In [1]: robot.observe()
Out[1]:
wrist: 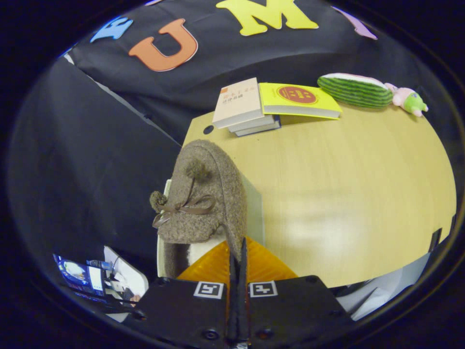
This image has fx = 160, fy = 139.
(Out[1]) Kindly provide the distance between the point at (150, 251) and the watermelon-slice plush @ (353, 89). About 142.3 cm.
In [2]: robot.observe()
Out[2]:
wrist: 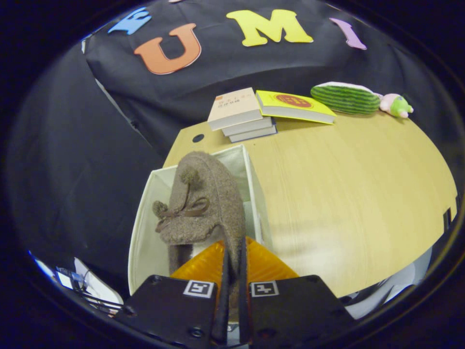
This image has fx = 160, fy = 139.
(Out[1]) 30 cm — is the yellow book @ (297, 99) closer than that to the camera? No.
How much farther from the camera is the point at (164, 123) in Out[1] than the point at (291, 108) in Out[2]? 48.3 cm.
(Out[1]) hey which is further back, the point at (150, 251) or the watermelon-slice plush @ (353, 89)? The point at (150, 251).
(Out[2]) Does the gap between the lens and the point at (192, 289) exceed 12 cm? No.
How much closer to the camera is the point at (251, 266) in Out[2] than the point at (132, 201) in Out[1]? 70.5 cm.
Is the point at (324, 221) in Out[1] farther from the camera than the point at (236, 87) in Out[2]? No.
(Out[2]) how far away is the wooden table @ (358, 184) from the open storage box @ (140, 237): About 47.2 cm.
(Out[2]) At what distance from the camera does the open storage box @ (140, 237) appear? About 20.6 cm.
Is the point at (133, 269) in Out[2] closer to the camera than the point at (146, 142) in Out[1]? Yes.
